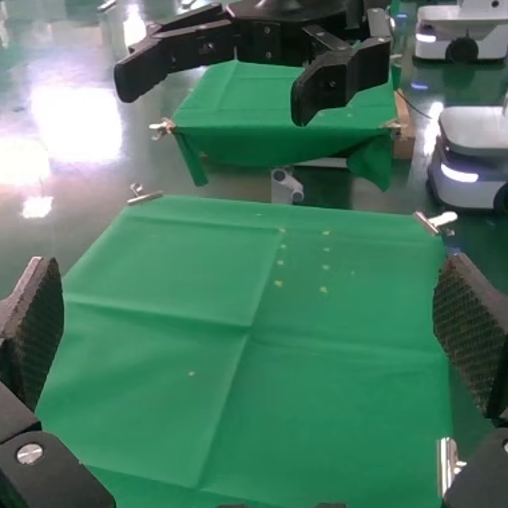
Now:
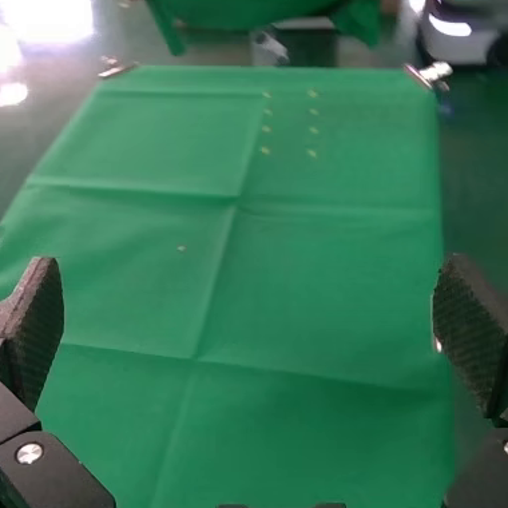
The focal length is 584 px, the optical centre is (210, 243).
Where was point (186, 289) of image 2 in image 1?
[193, 416]
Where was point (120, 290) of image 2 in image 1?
[127, 412]
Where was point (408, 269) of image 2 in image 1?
[417, 412]
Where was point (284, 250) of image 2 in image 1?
[292, 383]
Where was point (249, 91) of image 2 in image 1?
[265, 224]
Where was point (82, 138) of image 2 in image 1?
[103, 257]
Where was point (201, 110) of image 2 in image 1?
[219, 239]
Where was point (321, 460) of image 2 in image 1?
out of view
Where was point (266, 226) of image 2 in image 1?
[276, 357]
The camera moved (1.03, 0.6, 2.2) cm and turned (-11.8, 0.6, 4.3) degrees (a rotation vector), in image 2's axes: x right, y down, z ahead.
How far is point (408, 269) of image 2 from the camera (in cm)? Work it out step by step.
In image 1: (417, 412)
Lens distortion: small
With the camera's turn undone = (417, 412) rotated by (11.8, -0.6, -4.3) degrees = (410, 272)
Parallax in y = 272 - 269 = 3 px, too small to triangulate
Depth by eye ~ 69.2 cm
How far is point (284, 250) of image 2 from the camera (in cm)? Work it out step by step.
In image 1: (292, 383)
Lens distortion: small
With the camera's turn undone = (292, 383) rotated by (11.8, -0.6, -4.3) degrees = (289, 254)
Parallax in x = 289 - 284 = 5 px, too small to triangulate
Depth by eye ~ 71.8 cm
